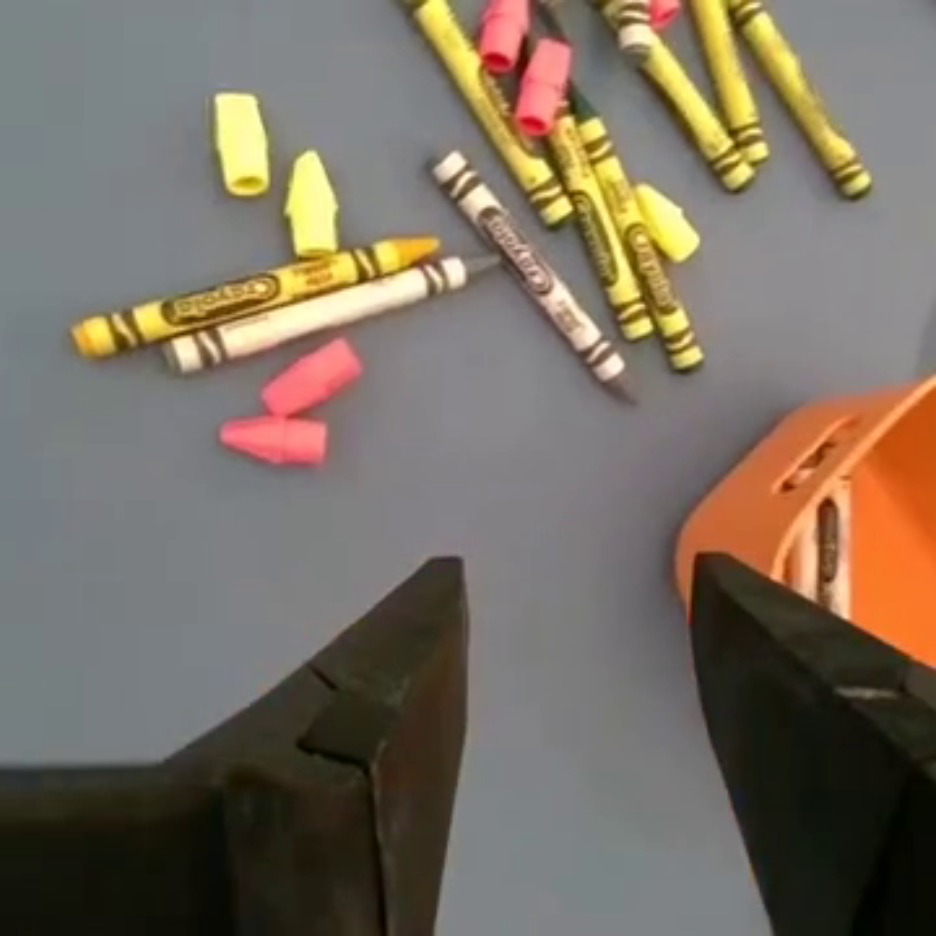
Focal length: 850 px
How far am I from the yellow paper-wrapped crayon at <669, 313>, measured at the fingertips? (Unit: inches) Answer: approx. 6.4in
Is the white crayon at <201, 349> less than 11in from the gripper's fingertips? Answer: yes
